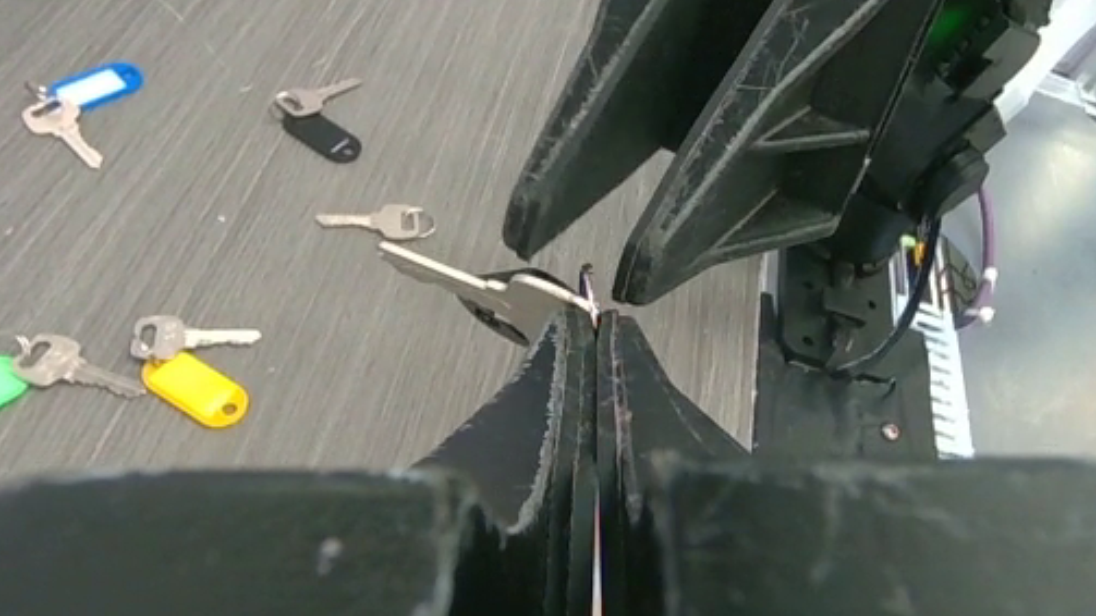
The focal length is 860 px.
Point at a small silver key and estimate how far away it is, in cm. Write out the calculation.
Location: (157, 340)
Endpoints: (134, 338), (260, 338)
Size in pixels = 260 - 134 = 126 px
True size ≈ 5.3 cm
Depth = focal length · true size / size in pixels = 860 · 5.3 / 126 = 36.2 cm
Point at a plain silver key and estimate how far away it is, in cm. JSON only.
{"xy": [297, 101], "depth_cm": 48.7}
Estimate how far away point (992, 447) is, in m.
0.472
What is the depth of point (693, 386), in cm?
44.6
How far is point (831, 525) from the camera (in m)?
0.033
